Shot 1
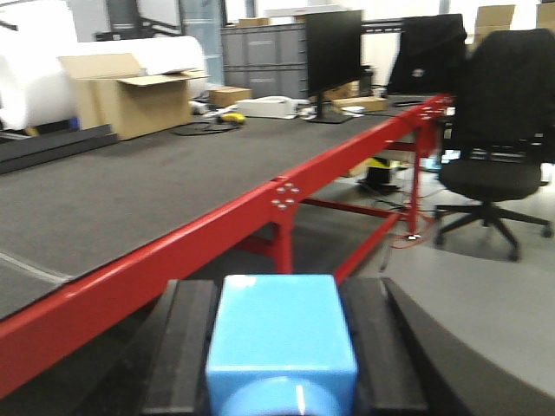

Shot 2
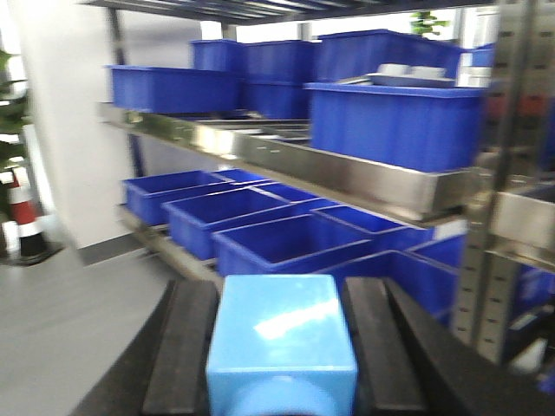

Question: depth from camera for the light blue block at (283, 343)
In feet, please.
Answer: Approximately 0.3 feet

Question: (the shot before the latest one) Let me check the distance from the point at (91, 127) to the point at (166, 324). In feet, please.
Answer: Approximately 5.9 feet

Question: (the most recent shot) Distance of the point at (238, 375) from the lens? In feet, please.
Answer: Approximately 0.3 feet

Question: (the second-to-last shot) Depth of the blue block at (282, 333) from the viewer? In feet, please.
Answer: Approximately 0.3 feet

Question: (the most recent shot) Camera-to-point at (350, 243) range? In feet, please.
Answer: Approximately 5.1 feet

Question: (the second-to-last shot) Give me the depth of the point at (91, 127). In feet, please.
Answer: Approximately 5.7 feet

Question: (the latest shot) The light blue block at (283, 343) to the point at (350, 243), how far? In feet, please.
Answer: Approximately 4.9 feet

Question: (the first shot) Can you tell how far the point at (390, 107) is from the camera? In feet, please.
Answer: Approximately 7.1 feet

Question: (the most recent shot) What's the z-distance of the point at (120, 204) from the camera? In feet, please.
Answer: Approximately 7.5 feet

